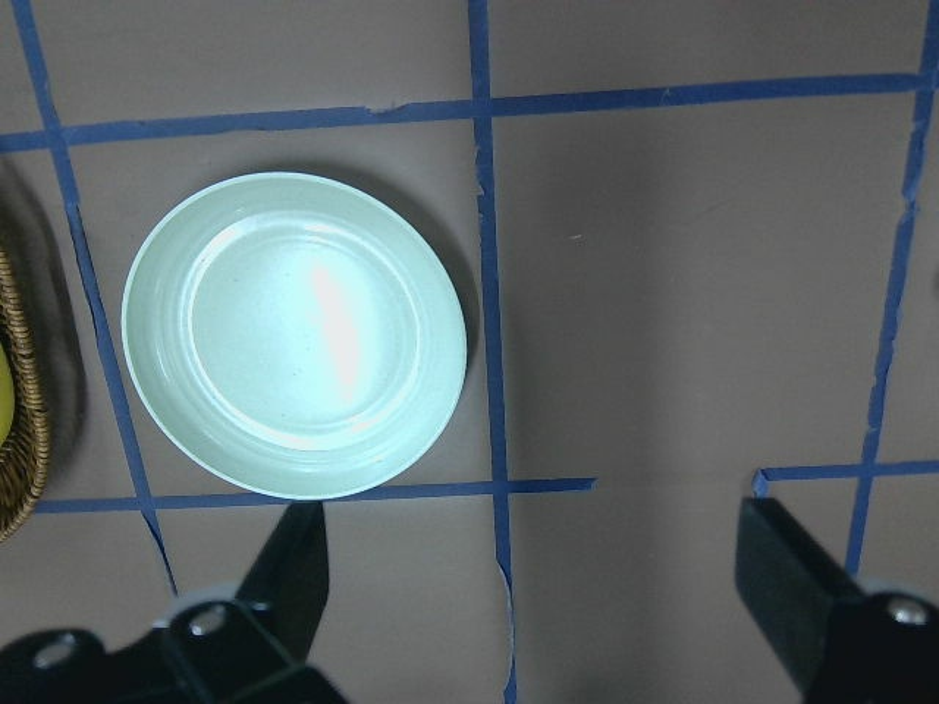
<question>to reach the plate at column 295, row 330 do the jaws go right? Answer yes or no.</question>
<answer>no</answer>
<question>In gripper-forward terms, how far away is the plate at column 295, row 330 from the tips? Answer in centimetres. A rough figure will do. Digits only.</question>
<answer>25</answer>
